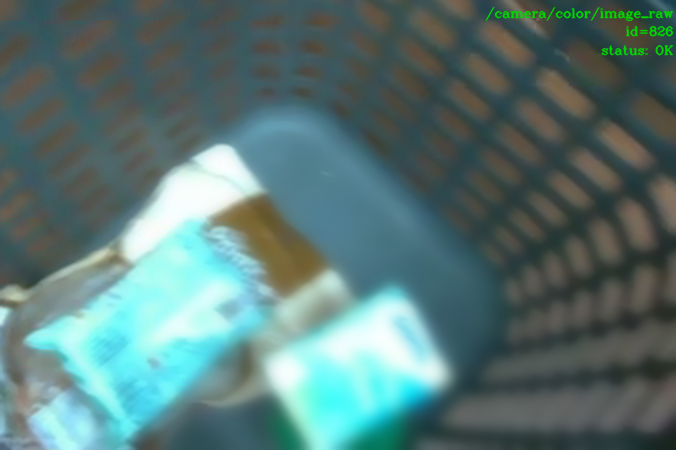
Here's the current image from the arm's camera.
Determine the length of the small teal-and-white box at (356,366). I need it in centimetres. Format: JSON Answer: {"value_cm": 8}
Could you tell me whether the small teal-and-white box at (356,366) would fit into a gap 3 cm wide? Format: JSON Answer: {"value": false}
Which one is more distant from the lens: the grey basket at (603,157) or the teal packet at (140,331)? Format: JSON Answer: {"value": "teal packet"}
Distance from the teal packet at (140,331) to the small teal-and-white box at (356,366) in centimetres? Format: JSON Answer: {"value_cm": 12}
